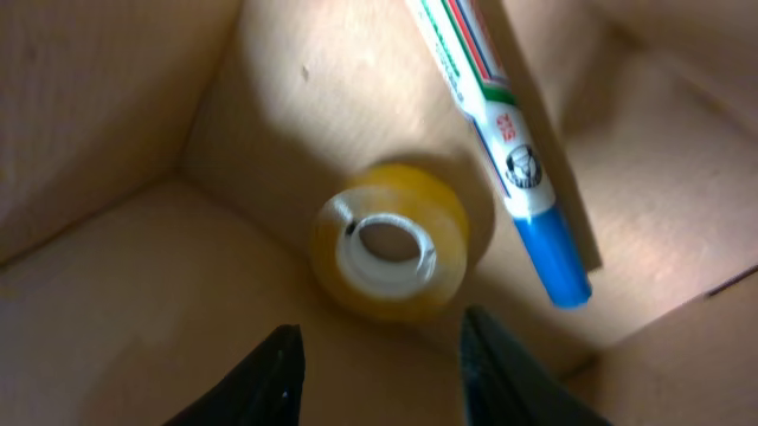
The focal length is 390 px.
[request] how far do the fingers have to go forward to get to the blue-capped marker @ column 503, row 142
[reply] roughly 4.0 cm
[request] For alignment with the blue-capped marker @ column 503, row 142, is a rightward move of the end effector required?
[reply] yep
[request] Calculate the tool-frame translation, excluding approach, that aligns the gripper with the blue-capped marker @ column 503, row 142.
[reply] right 3.8 cm, up 4.3 cm
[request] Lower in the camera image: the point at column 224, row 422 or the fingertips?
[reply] the point at column 224, row 422
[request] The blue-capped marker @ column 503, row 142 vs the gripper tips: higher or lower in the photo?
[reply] higher
